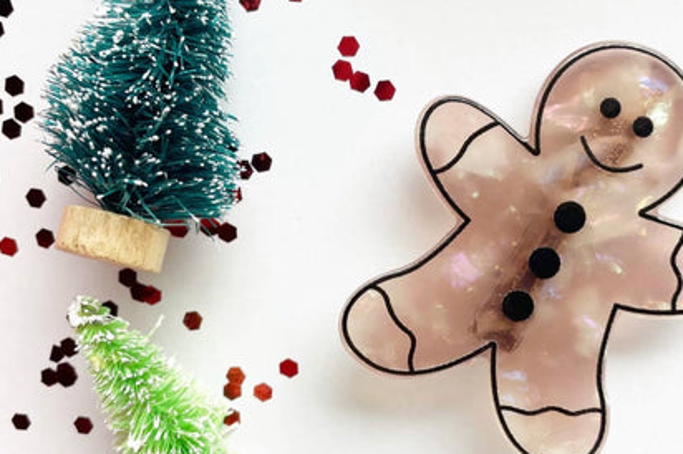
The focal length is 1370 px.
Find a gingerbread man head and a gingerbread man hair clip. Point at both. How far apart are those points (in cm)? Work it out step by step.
Gingerbread man head: pixel (622, 120), depth ≈ 17.5 cm
Gingerbread man hair clip: pixel (551, 246), depth ≈ 17.6 cm
Gap in the image plane ≈ 1.8 cm
Depth gap = 17.6 - 17.5 = 0.1 cm
Total distance = √(gap in the image plane² + depth gap²) = √(1.8² + 0.1²) = 1.8 cm
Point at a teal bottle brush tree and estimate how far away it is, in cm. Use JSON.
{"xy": [148, 93], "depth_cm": 16.7}
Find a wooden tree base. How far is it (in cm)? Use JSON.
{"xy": [113, 237], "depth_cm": 17.1}
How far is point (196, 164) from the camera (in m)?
0.171
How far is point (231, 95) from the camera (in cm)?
18.3
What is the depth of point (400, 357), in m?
0.175
